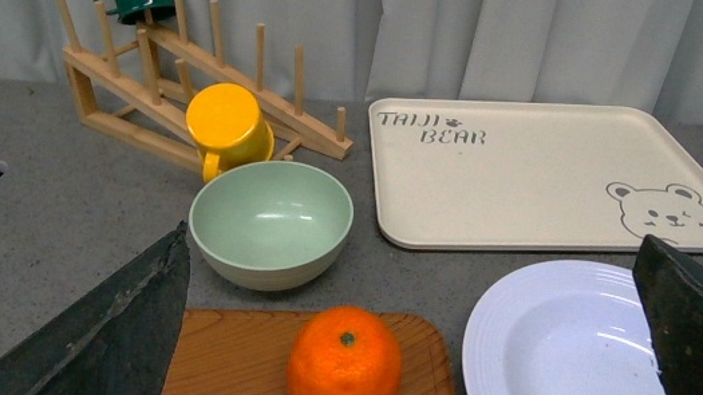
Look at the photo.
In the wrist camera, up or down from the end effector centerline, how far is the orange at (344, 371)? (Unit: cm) down by 19cm
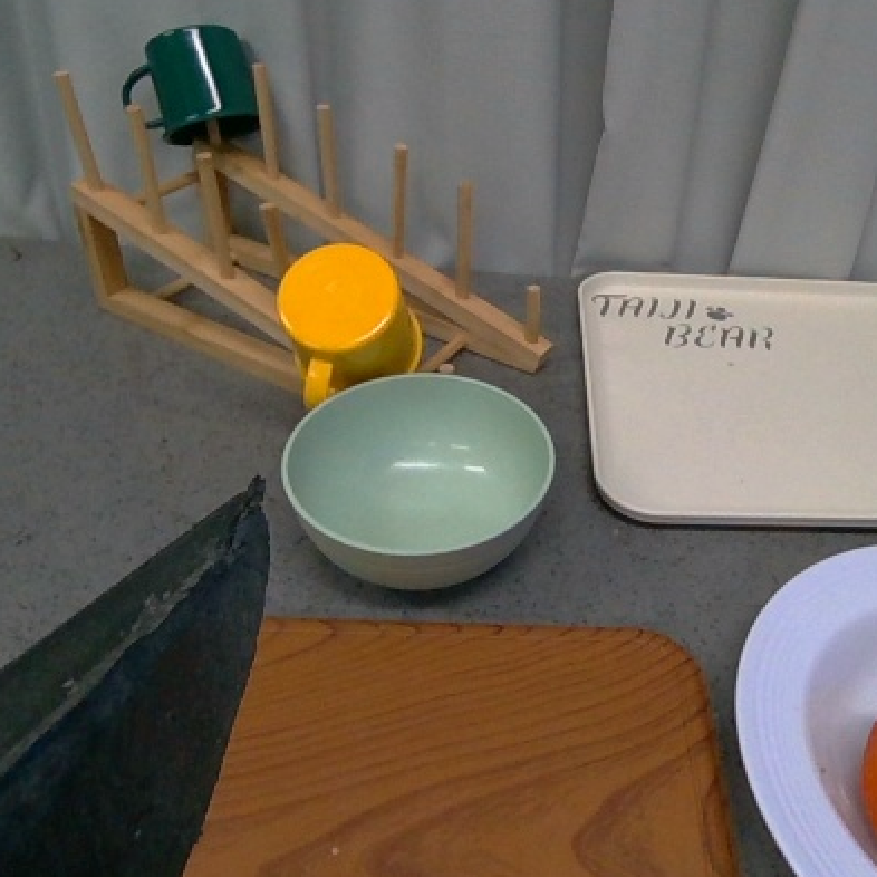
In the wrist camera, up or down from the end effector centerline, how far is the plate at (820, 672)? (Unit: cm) down by 25cm
